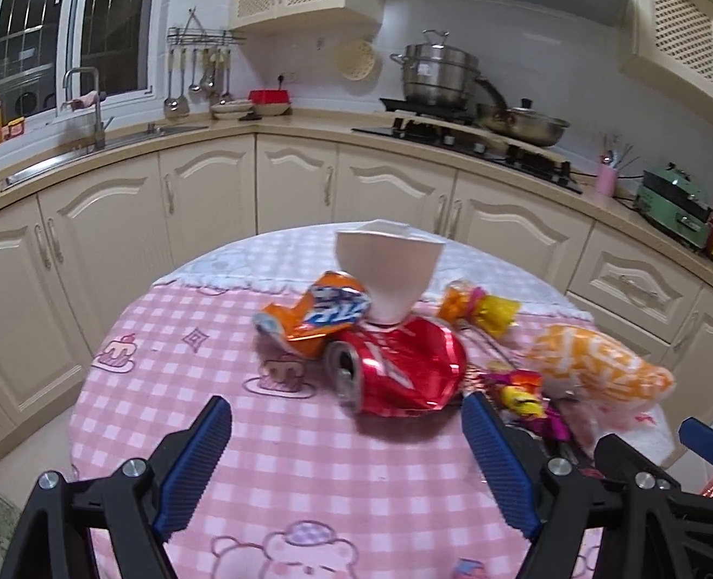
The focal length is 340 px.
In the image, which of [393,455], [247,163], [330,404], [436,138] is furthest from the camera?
[247,163]

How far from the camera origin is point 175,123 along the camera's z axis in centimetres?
134.9

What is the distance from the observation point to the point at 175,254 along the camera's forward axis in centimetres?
108.5

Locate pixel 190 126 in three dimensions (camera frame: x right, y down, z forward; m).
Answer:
(-0.737, -0.753, 1.249)

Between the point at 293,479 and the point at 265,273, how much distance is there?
24.7 centimetres

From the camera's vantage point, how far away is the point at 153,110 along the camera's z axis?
124.1 centimetres

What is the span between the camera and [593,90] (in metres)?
0.895

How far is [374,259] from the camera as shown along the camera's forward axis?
302 millimetres

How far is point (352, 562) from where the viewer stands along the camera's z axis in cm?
13.7

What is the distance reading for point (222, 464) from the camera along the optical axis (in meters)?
0.180

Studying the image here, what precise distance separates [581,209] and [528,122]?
1.108 ft

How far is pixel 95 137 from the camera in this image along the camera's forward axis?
0.949 metres

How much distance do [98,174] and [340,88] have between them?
124.8cm

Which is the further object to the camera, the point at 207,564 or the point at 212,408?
the point at 207,564

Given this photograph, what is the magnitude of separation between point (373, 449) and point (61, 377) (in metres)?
1.178

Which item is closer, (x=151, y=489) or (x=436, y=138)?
(x=151, y=489)

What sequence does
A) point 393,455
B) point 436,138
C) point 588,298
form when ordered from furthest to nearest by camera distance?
1. point 436,138
2. point 588,298
3. point 393,455

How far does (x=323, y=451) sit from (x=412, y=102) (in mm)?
1118

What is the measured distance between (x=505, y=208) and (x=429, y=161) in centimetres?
25.5

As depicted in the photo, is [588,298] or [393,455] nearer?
[393,455]

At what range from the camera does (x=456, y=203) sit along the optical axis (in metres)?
0.908

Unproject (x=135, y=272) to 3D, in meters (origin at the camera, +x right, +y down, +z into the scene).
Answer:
(-0.748, -0.068, 0.956)

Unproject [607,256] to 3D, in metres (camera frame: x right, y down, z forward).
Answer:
(0.675, -0.098, 0.711)
